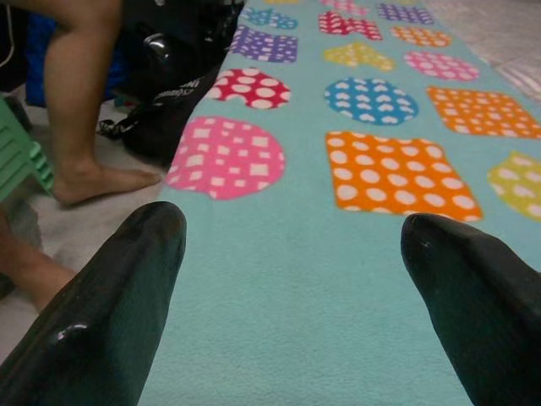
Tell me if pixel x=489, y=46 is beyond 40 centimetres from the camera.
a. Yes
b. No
a
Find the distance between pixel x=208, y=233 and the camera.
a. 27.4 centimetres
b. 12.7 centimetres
a
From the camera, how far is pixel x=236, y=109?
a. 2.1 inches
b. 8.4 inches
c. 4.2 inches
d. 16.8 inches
d
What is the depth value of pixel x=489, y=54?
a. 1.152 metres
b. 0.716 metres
b
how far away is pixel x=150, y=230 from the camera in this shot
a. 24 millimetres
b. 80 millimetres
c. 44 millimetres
b
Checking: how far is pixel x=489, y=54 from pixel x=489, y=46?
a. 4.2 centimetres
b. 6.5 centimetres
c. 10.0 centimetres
b
